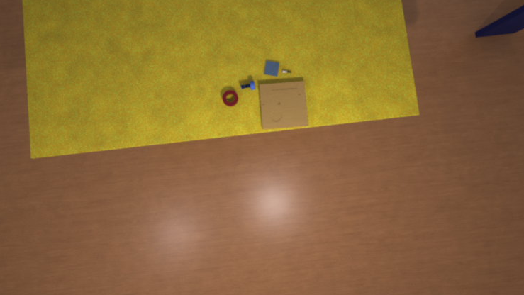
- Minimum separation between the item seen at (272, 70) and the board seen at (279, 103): 3 cm
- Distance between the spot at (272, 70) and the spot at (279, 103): 12 cm
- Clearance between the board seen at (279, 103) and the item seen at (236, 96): 8 cm
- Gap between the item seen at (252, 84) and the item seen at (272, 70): 5 cm
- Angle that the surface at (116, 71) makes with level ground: 0°
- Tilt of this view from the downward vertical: 2°
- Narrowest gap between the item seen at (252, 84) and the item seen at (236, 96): 2 cm
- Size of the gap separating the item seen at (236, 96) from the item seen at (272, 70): 12 cm
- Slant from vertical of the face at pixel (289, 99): 90°
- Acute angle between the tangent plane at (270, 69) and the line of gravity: 90°
